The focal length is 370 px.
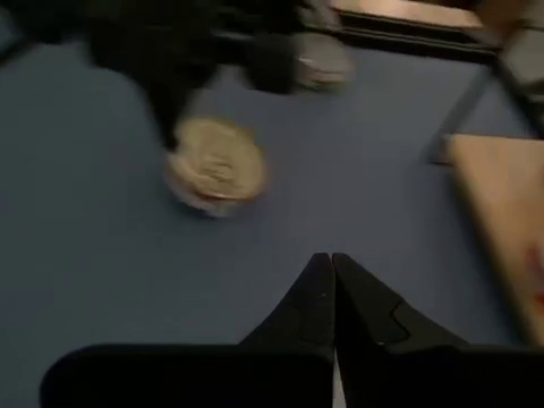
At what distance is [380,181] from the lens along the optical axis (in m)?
0.408

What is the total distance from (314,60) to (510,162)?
263 mm

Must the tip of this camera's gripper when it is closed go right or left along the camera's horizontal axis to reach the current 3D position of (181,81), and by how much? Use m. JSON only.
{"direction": "left", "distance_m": 0.079}

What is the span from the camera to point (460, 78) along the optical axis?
56.9cm

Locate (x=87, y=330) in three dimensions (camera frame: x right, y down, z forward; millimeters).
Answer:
(-133, 92, 273)

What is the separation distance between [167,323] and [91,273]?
0.242 feet

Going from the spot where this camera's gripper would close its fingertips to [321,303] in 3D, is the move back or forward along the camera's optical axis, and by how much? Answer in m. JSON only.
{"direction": "back", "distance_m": 0.036}

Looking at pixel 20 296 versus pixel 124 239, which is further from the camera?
pixel 124 239

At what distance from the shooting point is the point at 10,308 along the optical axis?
0.274 m

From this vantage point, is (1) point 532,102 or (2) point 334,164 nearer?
(2) point 334,164

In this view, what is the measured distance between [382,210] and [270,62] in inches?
8.38

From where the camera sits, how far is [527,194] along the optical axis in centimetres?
37.5

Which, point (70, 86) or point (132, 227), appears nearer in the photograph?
point (132, 227)

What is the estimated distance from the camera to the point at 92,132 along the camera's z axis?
1.250 feet

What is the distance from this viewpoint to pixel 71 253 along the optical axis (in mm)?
305

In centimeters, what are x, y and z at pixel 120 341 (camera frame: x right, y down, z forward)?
(-11.0, 10.0, 27.2)

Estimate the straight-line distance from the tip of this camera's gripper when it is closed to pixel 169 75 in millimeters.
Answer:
206

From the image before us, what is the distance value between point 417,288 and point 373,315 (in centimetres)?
30.1

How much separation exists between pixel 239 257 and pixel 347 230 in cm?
11.1

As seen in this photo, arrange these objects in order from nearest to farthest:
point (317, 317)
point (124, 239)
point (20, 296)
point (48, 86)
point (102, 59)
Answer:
point (317, 317) < point (102, 59) < point (20, 296) < point (124, 239) < point (48, 86)

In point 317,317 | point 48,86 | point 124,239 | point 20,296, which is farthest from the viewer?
point 48,86

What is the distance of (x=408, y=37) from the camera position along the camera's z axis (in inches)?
23.17

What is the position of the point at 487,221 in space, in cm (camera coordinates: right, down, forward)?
(21.2, 1.7, 34.7)

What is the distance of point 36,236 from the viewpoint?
308mm

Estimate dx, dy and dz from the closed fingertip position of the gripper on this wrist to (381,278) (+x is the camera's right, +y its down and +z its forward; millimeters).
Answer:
(85, 50, 229)

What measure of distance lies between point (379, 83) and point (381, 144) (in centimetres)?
12.7

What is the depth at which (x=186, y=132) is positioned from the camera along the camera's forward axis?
1.070 ft
